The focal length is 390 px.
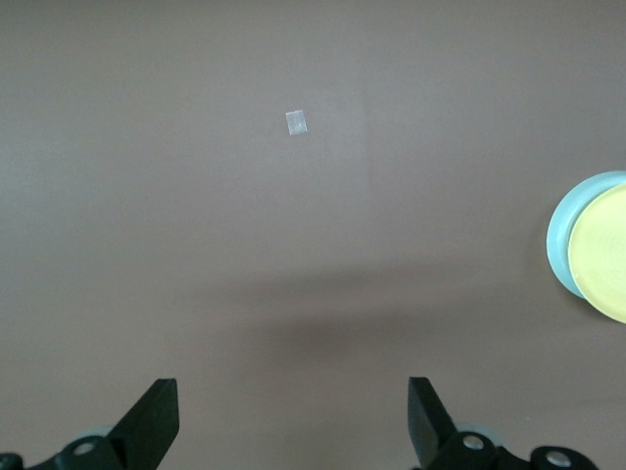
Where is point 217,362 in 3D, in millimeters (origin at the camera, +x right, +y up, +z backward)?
(-140, -188, -572)

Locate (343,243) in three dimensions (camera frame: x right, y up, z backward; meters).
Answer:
(0.043, -0.011, -0.540)

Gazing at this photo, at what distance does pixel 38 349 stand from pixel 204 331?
25.8 cm

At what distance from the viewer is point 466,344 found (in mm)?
548

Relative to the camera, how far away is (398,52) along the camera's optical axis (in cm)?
50.5

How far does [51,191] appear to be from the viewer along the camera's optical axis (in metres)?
0.553

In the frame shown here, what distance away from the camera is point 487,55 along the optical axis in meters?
0.500

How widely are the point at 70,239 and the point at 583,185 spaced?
27.99 inches

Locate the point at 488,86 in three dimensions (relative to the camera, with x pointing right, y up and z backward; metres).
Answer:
(0.229, 0.194, -0.504)

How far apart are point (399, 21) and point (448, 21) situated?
6.3cm

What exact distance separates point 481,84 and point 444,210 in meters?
0.171

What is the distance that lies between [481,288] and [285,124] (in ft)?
1.153

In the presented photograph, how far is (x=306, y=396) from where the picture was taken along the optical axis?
22.47 inches

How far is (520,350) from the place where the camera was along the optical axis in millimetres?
546

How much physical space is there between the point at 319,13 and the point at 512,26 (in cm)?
24.8

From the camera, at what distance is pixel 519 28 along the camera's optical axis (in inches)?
19.42

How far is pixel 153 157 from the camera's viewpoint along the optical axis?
53.9 cm

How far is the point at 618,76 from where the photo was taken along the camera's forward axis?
0.494 metres
